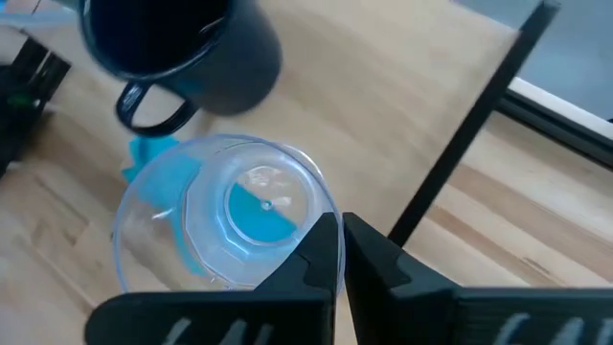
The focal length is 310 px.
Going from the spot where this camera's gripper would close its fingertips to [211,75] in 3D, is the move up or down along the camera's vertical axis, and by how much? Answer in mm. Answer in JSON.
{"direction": "up", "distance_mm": 76}

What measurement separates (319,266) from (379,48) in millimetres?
203

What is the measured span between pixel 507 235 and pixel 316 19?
29.9 cm

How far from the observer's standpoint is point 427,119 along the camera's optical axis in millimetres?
216

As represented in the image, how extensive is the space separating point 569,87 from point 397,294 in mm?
1357

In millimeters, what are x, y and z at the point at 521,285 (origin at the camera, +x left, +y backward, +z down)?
(-224, -330, 120)

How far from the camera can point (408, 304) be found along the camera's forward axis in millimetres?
52

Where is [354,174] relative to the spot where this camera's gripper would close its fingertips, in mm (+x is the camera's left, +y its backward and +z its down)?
(-20, -113, -17)

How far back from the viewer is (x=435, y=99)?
0.216 meters

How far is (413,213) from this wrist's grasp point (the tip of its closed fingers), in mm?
90

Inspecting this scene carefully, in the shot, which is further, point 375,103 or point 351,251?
point 375,103

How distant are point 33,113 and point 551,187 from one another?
698 millimetres

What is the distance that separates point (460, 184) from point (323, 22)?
236 millimetres

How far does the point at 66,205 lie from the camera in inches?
17.85

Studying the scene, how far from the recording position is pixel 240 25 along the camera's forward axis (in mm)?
175

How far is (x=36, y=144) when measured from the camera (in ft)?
1.566

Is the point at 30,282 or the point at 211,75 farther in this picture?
the point at 30,282

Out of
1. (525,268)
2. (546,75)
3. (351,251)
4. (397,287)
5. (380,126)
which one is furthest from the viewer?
(546,75)

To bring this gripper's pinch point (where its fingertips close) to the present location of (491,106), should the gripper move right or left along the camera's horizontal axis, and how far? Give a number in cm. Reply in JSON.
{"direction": "right", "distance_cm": 9.3}

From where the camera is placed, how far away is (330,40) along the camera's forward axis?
0.237 metres

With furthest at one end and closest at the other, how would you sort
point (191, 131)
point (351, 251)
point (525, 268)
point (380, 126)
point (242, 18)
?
point (525, 268)
point (191, 131)
point (380, 126)
point (242, 18)
point (351, 251)

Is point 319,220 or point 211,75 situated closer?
point 319,220

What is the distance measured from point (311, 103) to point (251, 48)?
62mm

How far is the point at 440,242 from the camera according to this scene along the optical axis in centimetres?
35.1

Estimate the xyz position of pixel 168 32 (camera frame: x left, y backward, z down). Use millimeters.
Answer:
(103, -219, -101)

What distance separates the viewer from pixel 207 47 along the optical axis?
16.1 cm

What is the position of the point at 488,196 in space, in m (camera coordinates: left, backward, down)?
(-0.197, -0.346, 0.027)
